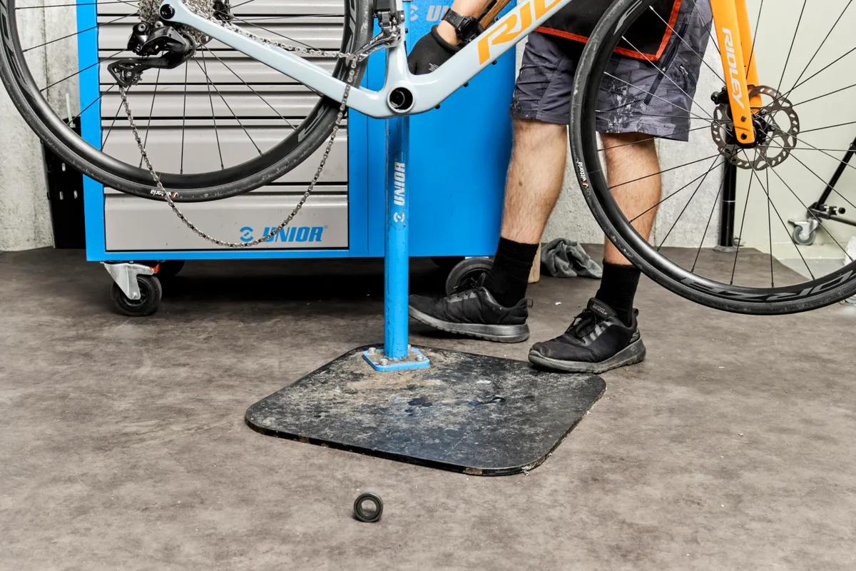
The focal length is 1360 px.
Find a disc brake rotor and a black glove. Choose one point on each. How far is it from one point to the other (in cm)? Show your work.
Disc brake rotor: pixel (766, 132), depth ≈ 258.3 cm
Black glove: pixel (429, 53), depth ≈ 282.3 cm
Difference in the image plane ≈ 66.5 cm
Depth difference = 282.3 − 258.3 = 24.0 cm
Total distance = √(difference in the image plane² + depth difference²) = √(66.5² + 24.0²) = 70.7 cm
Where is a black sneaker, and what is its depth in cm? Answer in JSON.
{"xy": [474, 314], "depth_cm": 319.2}
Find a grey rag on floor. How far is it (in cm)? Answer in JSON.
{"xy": [568, 260], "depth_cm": 405.4}
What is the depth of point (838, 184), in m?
4.527
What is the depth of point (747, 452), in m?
2.592
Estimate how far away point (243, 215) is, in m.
3.368
